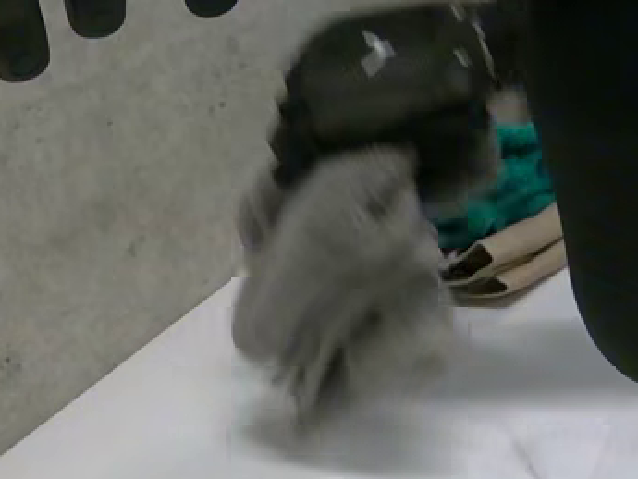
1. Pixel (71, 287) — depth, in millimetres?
It's 766 millimetres away.
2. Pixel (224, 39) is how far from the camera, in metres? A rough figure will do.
Pixel (224, 39) sits about 0.99 metres away.
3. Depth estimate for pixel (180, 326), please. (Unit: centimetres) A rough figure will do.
About 86 centimetres.
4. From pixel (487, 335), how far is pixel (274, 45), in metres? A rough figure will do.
Straight line: 0.64 metres.
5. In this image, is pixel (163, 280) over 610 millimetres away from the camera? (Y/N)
Y
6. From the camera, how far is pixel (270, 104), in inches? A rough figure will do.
Its depth is about 42 inches.
